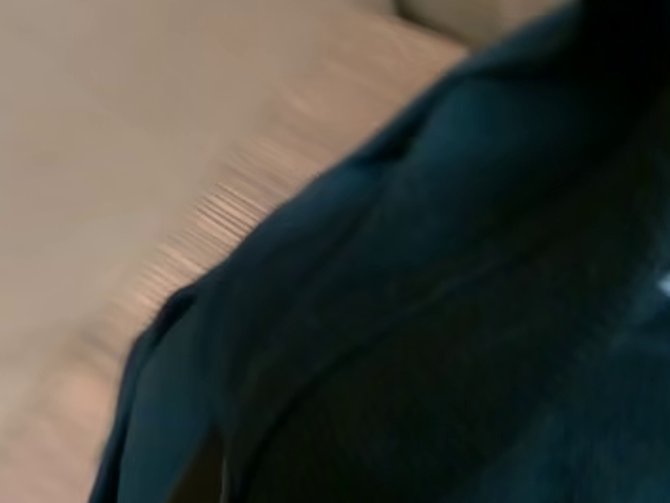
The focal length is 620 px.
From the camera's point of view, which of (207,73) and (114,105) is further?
(207,73)

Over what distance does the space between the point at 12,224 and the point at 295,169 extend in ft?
0.530

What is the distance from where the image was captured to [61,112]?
260 mm

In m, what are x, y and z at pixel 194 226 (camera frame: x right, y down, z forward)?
(-0.084, -0.015, 0.361)

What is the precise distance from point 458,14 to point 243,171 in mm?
160

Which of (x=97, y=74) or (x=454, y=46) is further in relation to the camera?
(x=454, y=46)

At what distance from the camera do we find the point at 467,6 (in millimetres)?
364

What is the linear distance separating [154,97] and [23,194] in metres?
0.081

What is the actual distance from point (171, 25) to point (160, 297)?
149 mm

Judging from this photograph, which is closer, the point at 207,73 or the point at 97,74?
the point at 97,74

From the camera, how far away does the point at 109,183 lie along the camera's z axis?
303 millimetres

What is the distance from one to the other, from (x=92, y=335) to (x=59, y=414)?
0.047 m

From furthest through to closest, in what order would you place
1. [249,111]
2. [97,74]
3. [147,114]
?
[249,111] > [147,114] > [97,74]

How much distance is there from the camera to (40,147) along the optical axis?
0.260 metres

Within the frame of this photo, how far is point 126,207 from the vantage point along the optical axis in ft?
1.058

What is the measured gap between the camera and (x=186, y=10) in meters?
0.290

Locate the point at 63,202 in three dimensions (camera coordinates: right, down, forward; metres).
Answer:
(-0.132, -0.024, 0.285)

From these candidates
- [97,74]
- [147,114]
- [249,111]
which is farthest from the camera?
[249,111]

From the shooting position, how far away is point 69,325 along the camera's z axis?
331 millimetres

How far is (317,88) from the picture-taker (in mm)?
387

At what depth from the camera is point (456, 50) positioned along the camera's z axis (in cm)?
37.4

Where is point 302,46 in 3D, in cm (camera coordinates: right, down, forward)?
(-2.1, -12.7, 37.8)

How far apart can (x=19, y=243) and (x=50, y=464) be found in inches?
4.98
